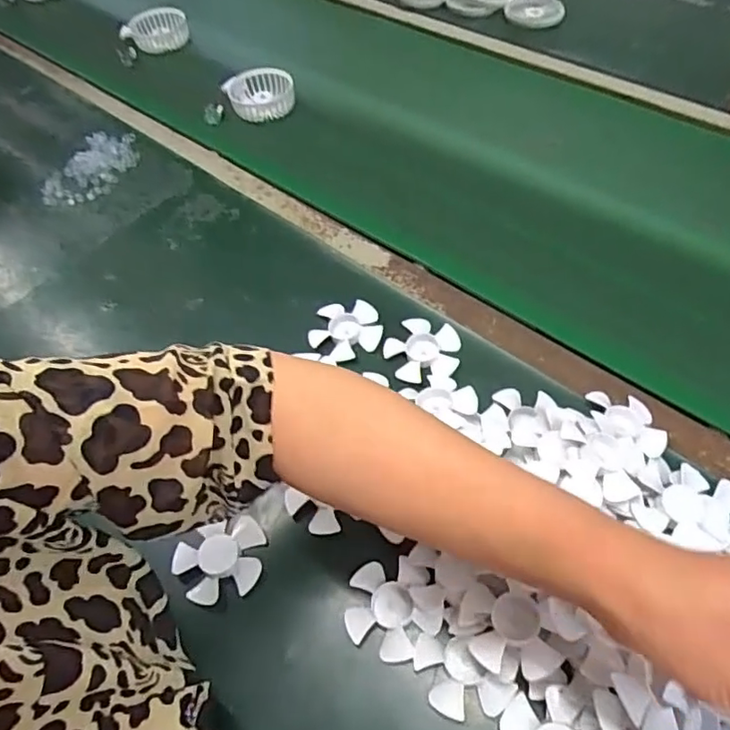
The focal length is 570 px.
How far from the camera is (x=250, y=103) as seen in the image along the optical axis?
2.573 feet

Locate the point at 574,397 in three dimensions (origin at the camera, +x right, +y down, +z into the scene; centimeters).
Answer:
(18.3, 2.9, 48.7)

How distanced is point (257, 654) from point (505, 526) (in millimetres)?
255

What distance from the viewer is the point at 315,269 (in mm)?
609

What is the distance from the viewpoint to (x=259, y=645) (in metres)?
0.421

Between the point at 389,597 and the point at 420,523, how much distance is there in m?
0.160

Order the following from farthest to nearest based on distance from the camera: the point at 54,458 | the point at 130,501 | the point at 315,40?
the point at 315,40, the point at 130,501, the point at 54,458

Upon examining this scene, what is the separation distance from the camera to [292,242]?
0.641 metres

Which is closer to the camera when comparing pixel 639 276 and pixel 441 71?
pixel 639 276

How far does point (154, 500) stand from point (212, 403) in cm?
5.9

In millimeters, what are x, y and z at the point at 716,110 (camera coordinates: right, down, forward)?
(437, -316, 697)

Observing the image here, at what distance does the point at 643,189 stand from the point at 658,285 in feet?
0.617

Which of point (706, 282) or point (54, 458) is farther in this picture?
point (706, 282)

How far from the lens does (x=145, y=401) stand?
0.941 ft

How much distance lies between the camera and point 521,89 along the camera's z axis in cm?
78.0

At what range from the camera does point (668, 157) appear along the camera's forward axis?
69.3 centimetres

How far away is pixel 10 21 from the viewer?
0.990 m

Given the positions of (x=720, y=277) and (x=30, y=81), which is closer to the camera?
(x=720, y=277)

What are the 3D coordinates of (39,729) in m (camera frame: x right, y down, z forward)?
(-0.141, 0.158, 0.246)

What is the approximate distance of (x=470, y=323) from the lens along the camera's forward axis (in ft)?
1.814

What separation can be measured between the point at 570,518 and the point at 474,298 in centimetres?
35.7

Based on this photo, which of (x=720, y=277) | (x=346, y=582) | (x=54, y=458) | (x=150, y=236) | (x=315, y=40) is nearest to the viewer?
(x=54, y=458)

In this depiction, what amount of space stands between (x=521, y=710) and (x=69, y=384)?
342mm
